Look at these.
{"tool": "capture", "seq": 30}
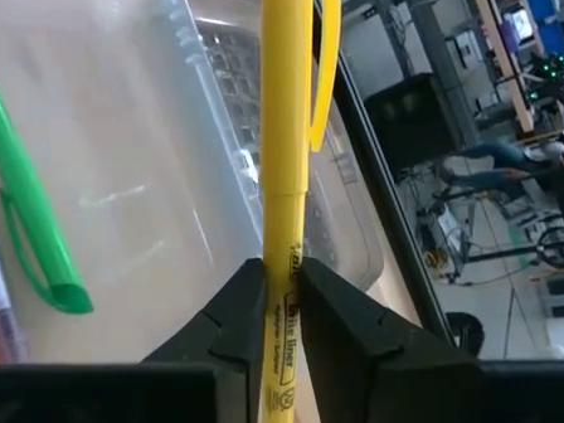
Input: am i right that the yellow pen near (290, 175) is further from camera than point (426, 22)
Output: no
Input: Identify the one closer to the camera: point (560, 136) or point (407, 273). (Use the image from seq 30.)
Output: Point (407, 273), it seems.
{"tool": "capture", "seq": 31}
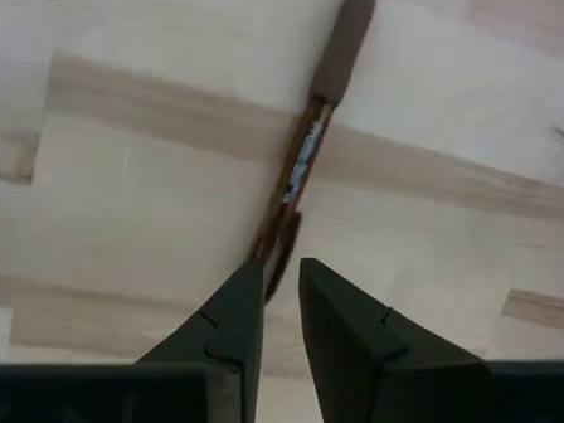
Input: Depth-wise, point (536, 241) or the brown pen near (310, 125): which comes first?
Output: Going with the brown pen near (310, 125).
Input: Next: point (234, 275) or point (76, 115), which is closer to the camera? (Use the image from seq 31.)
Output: Point (234, 275) is nearer the lens.
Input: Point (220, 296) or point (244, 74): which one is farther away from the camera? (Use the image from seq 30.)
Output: Point (244, 74) sits farther back.
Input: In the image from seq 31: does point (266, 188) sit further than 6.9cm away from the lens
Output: yes
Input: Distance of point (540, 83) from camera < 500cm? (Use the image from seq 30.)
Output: yes
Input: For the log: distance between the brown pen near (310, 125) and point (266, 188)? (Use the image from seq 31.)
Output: It's about 2.5cm.
